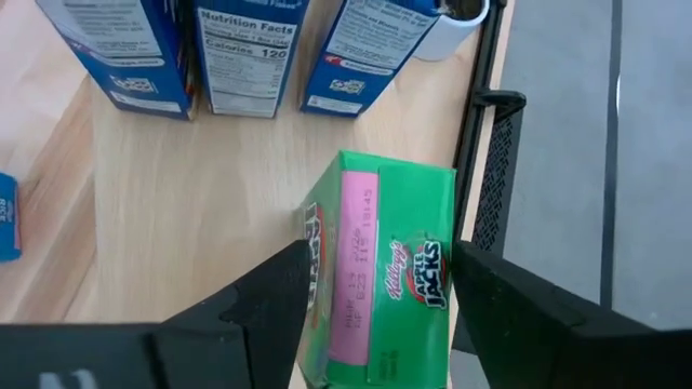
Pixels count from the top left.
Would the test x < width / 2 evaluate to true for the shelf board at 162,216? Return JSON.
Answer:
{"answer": "yes"}
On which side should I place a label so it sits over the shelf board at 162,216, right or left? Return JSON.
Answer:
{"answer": "left"}
